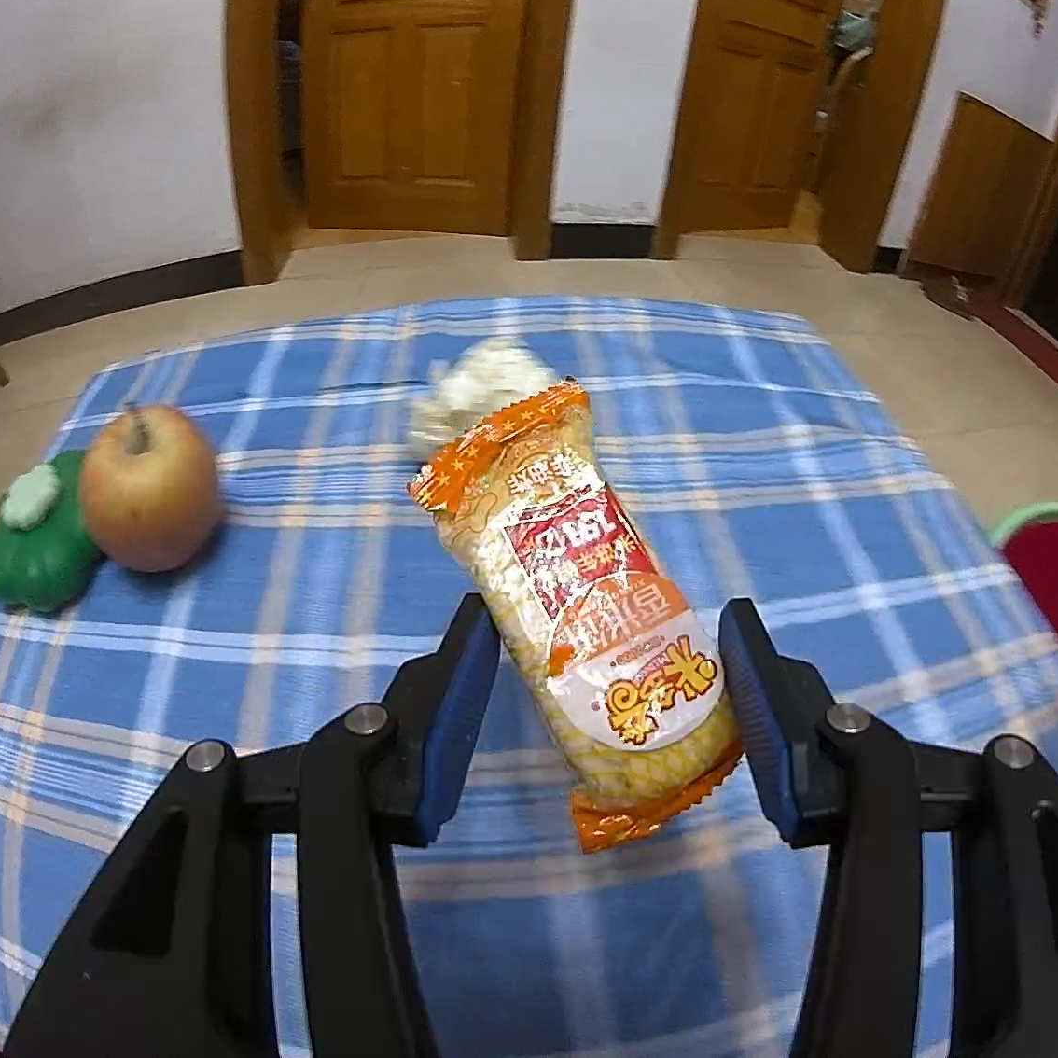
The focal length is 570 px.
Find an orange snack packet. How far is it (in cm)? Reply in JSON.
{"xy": [591, 606], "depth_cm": 10.8}
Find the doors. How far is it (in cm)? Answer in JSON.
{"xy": [418, 33], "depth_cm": 136.4}
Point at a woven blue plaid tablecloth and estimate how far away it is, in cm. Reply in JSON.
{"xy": [810, 518], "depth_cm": 26.8}
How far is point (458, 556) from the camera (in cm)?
11.6
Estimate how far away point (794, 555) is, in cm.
24.9
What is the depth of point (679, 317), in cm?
37.8
